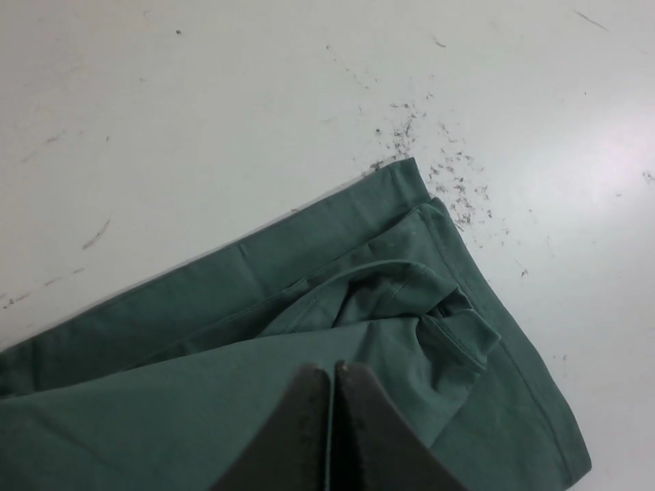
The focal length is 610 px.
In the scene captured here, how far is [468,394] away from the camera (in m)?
0.42

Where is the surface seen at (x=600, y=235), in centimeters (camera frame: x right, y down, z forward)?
(22.8, -0.8, 52.0)

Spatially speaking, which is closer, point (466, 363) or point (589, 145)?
point (466, 363)

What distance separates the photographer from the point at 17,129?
39.4 cm

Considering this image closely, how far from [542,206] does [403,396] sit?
8.51 inches

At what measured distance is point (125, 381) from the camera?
0.33 m

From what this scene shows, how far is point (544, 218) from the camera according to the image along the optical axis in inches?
19.92

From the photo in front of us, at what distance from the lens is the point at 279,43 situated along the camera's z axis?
1.537 ft

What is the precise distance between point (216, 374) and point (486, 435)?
7.55 inches

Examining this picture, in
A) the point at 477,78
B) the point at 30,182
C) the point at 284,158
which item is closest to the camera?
the point at 30,182

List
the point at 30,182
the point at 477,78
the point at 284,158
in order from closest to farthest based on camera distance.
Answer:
the point at 30,182, the point at 284,158, the point at 477,78

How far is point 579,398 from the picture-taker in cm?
47.4

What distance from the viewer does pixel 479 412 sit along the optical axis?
42.2cm

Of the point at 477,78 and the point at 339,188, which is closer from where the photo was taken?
the point at 339,188

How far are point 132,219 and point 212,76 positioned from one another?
12.2 centimetres

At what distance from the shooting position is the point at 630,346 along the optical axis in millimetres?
500

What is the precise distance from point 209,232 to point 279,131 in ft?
0.31

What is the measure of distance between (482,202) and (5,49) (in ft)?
1.17

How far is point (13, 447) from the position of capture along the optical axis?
0.30 m

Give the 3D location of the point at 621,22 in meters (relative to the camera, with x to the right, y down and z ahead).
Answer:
(0.277, -0.210, 0.589)

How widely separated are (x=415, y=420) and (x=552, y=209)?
0.751 feet

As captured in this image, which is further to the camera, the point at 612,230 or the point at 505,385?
the point at 612,230

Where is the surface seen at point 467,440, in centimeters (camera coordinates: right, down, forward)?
(9.3, 13.1, 41.4)
